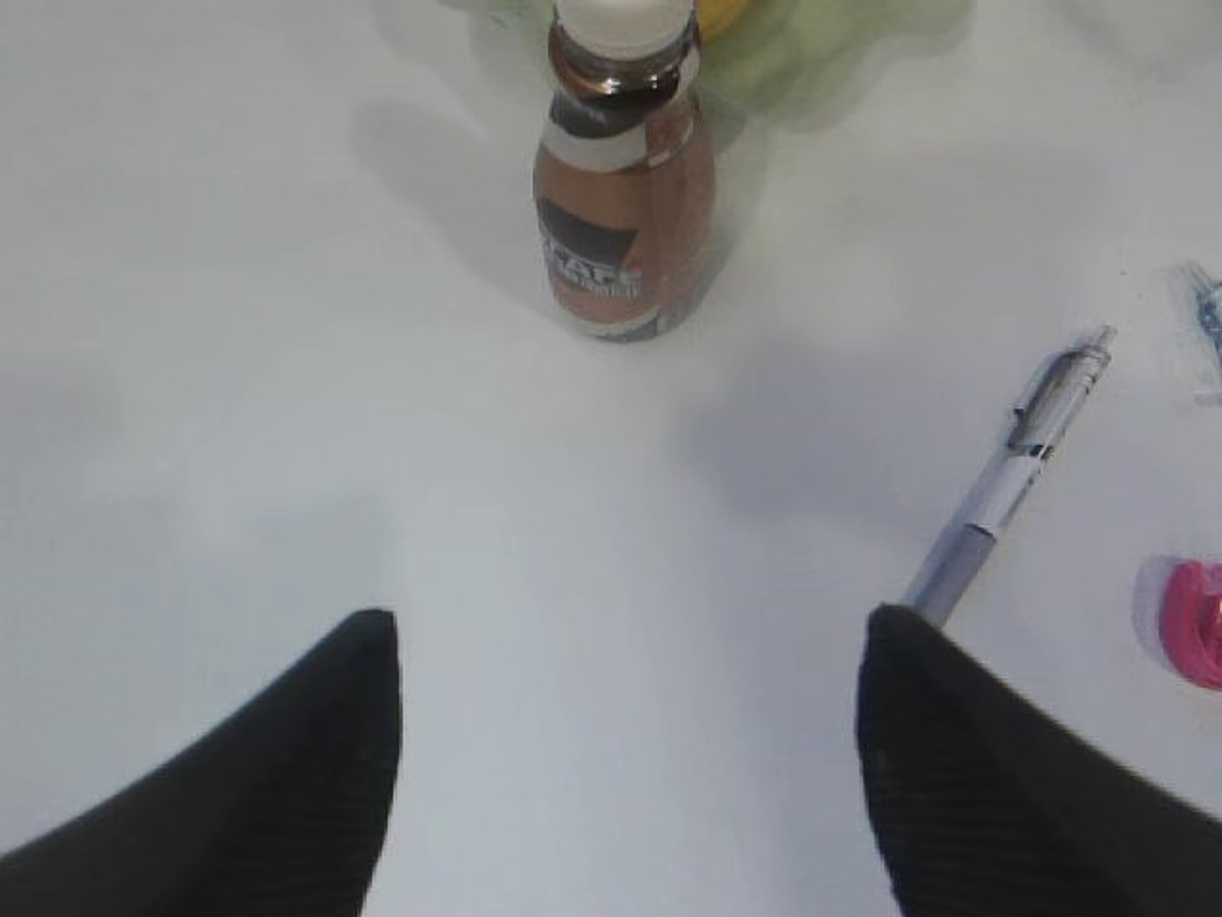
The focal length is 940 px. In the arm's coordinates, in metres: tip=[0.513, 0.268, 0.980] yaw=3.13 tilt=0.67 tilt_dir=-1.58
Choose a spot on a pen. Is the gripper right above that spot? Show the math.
Pen: pixel (1007, 484)
Where the gripper would land: (622, 703)
Error right in the image ≈ 0.133 m
Error up in the image ≈ 0.075 m
Image right, in the arm's axes = (cos(yaw), sin(yaw)) = (cos(3.13), sin(3.13)) = (-1.000, 0.012)
Image up, in the arm's axes = (-sin(yaw), cos(yaw)) = (-0.012, -1.000)
Move = error right × image right + error up × image up = 0.133 × (-1.000, 0.012) + 0.075 × (-0.012, -1.000) = (-0.134, -0.073) m
New position = tip + move = (0.513, 0.268) + (-0.134, -0.073) = (0.379, 0.195) m
Distance to move = √((-0.134)² + (-0.073)²) = 0.153 m
Lined up (within 0.02 m)? 0.153 ≥ 0.02, so no
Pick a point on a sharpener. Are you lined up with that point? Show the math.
Sharpener: pixel (1194, 619)
Where the gripper would land: (622, 703)
Error right in the image ≈ 0.185 m
Error up in the image ≈ 0.028 m
Image right, in the arm's axes = (cos(yaw), sin(yaw)) = (cos(3.13), sin(3.13)) = (-1.000, 0.012)
Image up, in the arm's axes = (-sin(yaw), cos(yaw)) = (-0.012, -1.000)
Move = error right × image right + error up × image up = 0.185 × (-1.000, 0.012) + 0.028 × (-0.012, -1.000) = (-0.185, -0.026) m
New position = tip + move = (0.513, 0.268) + (-0.185, -0.026) = (0.328, 0.242) m
Distance to move = √((-0.185)² + (-0.026)²) = 0.187 m
Lined up (within 0.02 m)? 0.187 ≥ 0.02, so no
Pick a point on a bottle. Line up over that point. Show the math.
Bottle: pixel (621, 182)
Where the gripper would land: (622, 703)
Error right in the image ≈ -0.002 m
Error up in the image ≈ 0.136 m
Image right, in the arm's axes = (cos(yaw), sin(yaw)) = (cos(3.13), sin(3.13)) = (-1.000, 0.012)
Image up, in the arm's axes = (-sin(yaw), cos(yaw)) = (-0.012, -1.000)
Move = error right × image right + error up × image up = -0.002 × (-1.000, 0.012) + 0.136 × (-0.012, -1.000) = (0.000, -0.136) m
New position = tip + move = (0.513, 0.268) + (0.000, -0.136) = (0.513, 0.132) m
Distance to move = √(0.000² + (-0.136)²) = 0.136 m
Lined up to begin with (within 0.02 m)? 0.136 ≥ 0.02, so no
